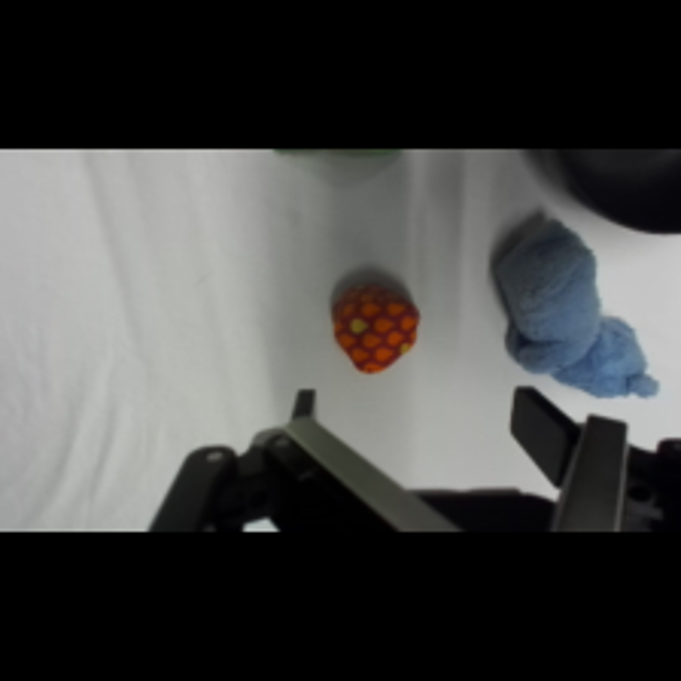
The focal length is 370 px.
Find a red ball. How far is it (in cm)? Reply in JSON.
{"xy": [375, 329], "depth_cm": 27.8}
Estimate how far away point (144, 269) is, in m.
0.304
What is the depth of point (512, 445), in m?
0.369
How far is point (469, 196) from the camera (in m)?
0.289
